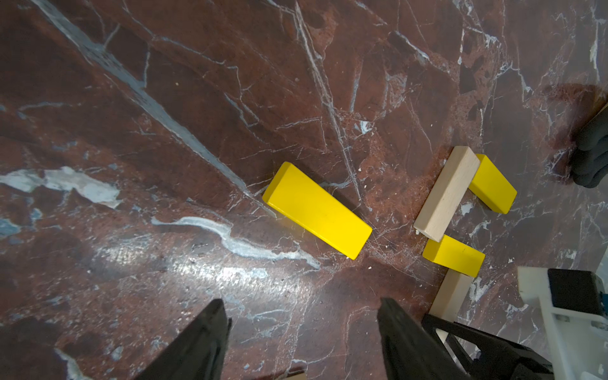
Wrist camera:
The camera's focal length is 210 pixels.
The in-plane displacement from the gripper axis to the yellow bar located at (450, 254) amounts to 15.9 cm to the right and 7.4 cm down.
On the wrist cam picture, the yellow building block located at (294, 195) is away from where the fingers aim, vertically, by 1.9 cm up.
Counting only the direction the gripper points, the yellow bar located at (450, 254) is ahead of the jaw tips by 11.2 cm.
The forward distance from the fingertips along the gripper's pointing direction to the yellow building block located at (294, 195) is 6.5 cm.
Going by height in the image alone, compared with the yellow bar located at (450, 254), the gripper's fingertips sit lower.
